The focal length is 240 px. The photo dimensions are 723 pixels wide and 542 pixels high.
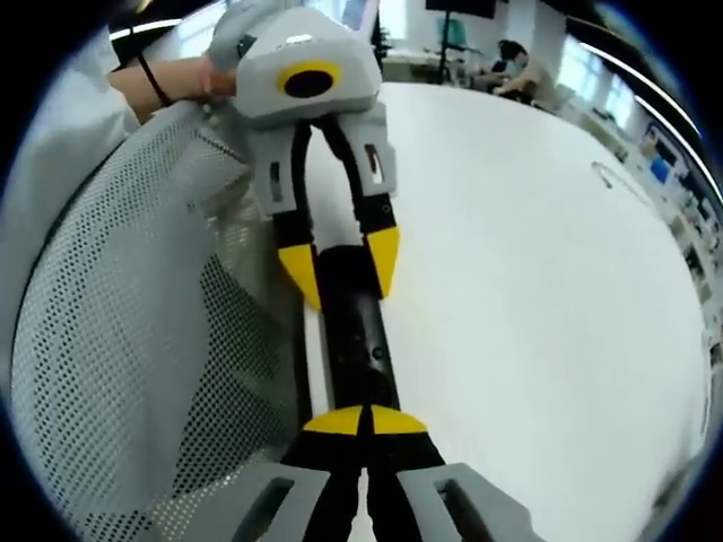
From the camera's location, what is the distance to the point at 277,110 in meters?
0.091

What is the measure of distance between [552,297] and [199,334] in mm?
297

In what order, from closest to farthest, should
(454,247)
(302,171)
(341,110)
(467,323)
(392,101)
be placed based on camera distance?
(341,110) < (302,171) < (467,323) < (454,247) < (392,101)

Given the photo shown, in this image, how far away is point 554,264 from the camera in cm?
18.1

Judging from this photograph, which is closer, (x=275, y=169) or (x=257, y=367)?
(x=275, y=169)

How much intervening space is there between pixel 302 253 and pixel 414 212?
0.124m

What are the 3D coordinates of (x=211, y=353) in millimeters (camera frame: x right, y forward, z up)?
(-114, 151, -48)

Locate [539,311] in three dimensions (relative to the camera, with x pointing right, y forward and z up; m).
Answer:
(0.148, 0.161, -0.017)

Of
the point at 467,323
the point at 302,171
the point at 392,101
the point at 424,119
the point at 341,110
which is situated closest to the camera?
the point at 341,110

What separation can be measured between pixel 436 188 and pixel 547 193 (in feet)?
0.574

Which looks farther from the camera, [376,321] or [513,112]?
[513,112]

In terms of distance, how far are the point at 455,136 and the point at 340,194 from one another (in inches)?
9.28

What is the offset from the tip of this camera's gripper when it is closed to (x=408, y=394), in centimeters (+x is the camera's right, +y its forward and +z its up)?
(1.8, 1.3, -1.1)

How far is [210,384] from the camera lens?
5.40 inches

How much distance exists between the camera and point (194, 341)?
14.3cm

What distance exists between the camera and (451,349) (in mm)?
152

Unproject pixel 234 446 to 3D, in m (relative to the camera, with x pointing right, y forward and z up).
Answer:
(-0.088, 0.120, -0.107)

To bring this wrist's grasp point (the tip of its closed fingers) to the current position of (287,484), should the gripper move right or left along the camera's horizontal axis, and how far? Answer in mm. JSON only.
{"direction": "left", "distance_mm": 32}

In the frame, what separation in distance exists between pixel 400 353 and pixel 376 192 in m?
0.103

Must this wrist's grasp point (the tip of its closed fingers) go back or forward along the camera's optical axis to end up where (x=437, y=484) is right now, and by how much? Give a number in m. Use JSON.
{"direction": "back", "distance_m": 0.081}

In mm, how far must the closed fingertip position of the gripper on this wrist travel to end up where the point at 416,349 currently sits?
39

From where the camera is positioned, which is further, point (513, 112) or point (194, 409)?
point (513, 112)

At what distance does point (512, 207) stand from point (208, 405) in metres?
0.337

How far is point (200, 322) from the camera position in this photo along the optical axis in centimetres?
15.6

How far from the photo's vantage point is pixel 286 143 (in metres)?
0.118

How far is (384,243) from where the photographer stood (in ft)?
0.459

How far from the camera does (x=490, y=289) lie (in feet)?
0.565
